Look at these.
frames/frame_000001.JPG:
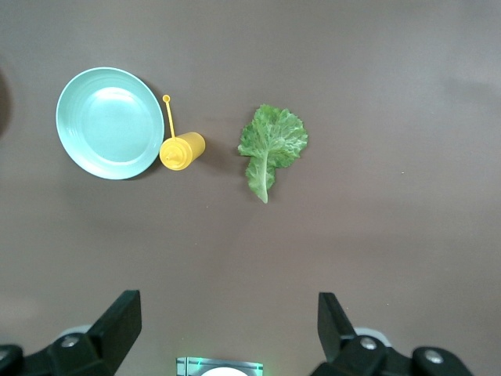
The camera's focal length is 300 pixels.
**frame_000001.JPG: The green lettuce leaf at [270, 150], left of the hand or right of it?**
right

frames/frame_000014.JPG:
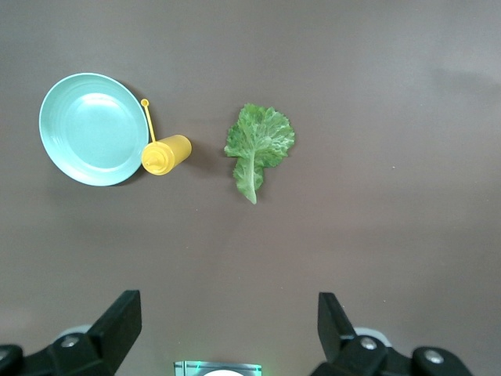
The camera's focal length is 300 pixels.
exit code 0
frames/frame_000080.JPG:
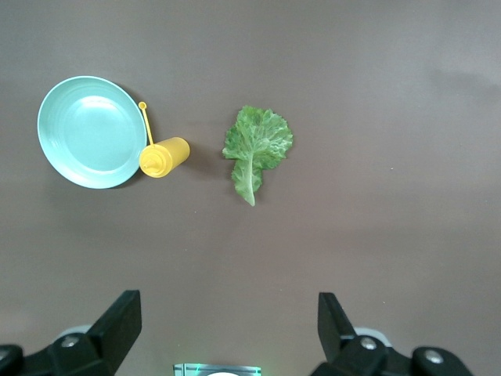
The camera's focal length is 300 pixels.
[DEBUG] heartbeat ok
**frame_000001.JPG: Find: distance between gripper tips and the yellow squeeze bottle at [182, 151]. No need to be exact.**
0.30 m

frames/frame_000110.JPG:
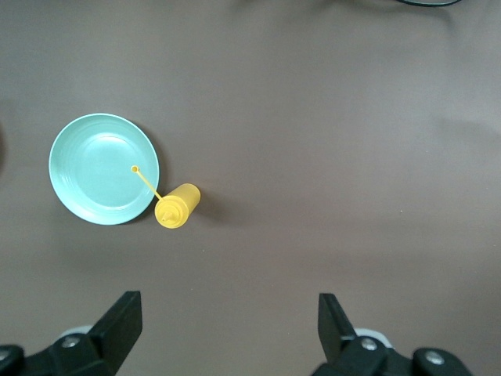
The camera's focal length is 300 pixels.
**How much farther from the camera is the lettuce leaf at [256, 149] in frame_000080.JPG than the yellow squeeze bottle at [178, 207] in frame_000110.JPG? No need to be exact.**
0.13 m

